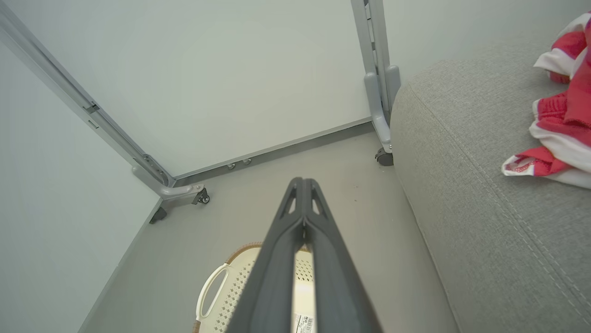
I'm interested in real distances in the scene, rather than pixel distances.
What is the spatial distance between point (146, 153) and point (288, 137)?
0.633 meters

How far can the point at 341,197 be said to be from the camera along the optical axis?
2.331 feet

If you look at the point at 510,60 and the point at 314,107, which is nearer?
the point at 510,60

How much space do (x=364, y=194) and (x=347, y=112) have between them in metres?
0.313

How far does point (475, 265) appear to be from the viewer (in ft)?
0.773

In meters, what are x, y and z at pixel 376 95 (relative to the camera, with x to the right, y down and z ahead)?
(0.272, -0.234, 0.760)

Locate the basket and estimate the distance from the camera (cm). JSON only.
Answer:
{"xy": [239, 273], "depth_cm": 51.7}

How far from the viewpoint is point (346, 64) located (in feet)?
2.347

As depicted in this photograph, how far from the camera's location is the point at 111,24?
65.6 cm

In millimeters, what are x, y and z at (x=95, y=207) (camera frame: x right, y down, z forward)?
(-660, 141, 730)

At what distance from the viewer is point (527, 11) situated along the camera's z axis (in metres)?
0.589

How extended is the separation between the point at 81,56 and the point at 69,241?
1.949 ft

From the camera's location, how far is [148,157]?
98.7 centimetres

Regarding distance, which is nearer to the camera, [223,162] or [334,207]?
[334,207]

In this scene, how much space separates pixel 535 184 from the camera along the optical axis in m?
0.197

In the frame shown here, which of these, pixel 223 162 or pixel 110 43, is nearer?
pixel 110 43

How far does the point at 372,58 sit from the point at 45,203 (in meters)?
1.050

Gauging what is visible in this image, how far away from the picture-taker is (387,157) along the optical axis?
0.711m
